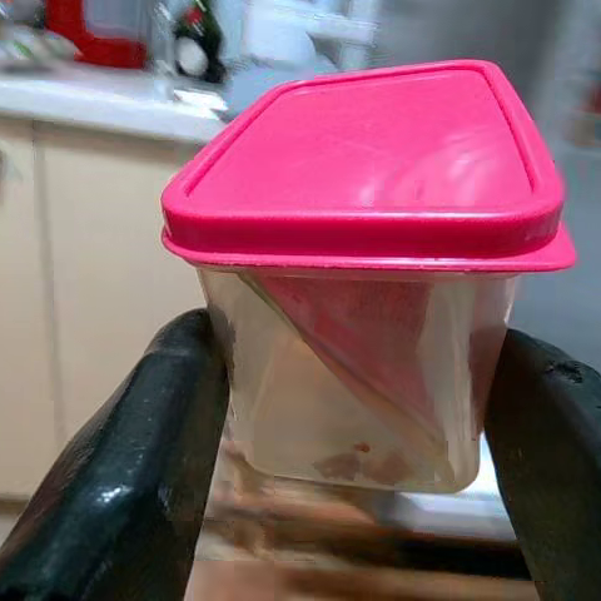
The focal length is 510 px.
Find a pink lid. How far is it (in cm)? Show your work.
Pixel: (407, 168)
Edges: (187, 166), (554, 166)
Span in pixels = 554 - 187 = 367 px
True span ≈ 6.5 cm
Depth = focal length * true span / span in pixels = 510 * 6.5 / 367 = 9.0 cm
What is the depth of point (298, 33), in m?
0.832
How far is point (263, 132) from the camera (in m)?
0.119
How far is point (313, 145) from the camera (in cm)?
10.6
